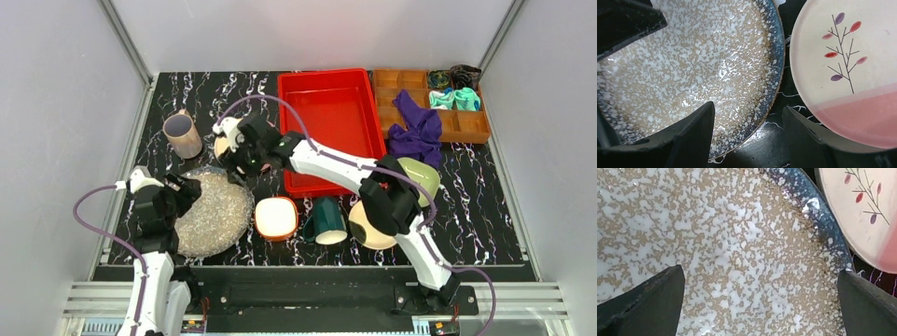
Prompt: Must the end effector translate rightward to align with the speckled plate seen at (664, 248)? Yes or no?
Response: no

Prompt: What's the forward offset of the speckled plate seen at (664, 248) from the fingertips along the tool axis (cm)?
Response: 4.0

